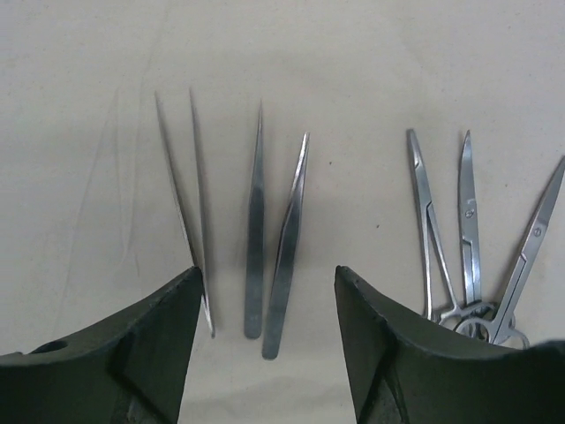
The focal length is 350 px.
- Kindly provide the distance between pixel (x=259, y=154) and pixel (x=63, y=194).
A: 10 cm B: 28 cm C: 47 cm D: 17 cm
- A
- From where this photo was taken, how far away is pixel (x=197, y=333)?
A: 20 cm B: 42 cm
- A
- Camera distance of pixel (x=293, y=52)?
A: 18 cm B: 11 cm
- A
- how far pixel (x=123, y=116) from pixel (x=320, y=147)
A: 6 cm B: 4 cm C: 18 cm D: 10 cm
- D
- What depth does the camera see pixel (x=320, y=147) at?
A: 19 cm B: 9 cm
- A
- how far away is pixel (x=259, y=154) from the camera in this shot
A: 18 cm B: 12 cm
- A
